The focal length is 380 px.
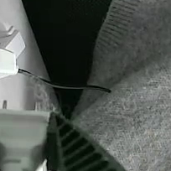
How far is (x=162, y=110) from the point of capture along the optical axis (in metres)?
0.382

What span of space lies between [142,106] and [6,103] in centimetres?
13.0

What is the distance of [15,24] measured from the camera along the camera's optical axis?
378 millimetres

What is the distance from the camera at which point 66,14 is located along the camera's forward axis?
1.394 ft

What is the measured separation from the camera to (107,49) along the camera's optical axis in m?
0.395

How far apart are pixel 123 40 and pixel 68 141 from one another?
0.281m

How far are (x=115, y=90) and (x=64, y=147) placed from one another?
0.269 metres

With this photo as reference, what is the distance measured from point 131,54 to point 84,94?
0.206 feet

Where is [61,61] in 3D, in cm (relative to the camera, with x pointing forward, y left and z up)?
(44.2, 2.7, 2.7)

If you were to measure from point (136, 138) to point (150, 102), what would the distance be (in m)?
0.039

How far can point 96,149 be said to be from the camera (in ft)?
0.367

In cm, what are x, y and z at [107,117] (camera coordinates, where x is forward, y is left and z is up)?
(38.1, -2.1, -3.1)

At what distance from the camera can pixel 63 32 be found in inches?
17.00

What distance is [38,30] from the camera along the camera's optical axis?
43.6 centimetres

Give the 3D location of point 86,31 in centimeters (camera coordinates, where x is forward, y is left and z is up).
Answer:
(42.3, -0.1, 6.0)

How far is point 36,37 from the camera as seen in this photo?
0.438 meters

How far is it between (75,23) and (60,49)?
0.036 metres

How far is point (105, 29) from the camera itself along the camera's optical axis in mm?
391
